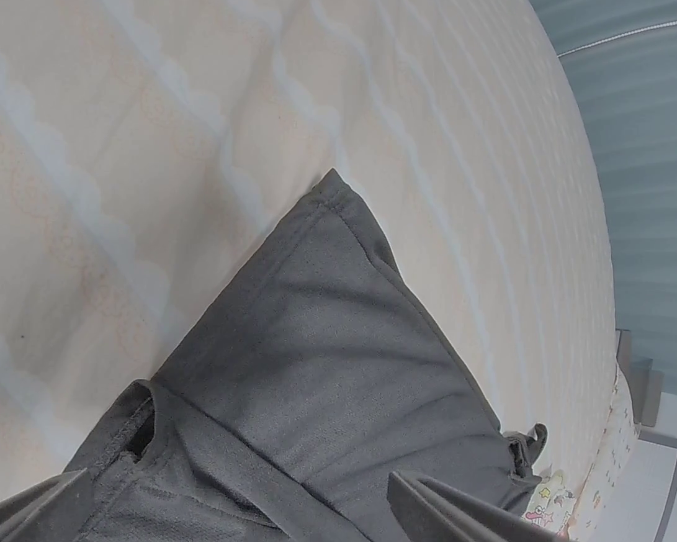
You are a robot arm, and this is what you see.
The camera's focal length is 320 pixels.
Of the two, the spot at column 370, row 494 and the spot at column 497, row 426, the one nearest the camera is the spot at column 370, row 494.
The scene depth at the spot at column 308, row 370 is 17.4 centimetres.
Between the spot at column 404, row 239 and the spot at column 134, row 279, the one that comes first in depth is the spot at column 134, row 279.
Straight-line distance, the spot at column 138, row 90 to the spot at column 264, row 346: 14.6 centimetres.
The range from the camera to the spot at column 138, row 90 is 13.2 centimetres.
Measured from the camera, the spot at column 264, row 346 is 15.6 centimetres away.
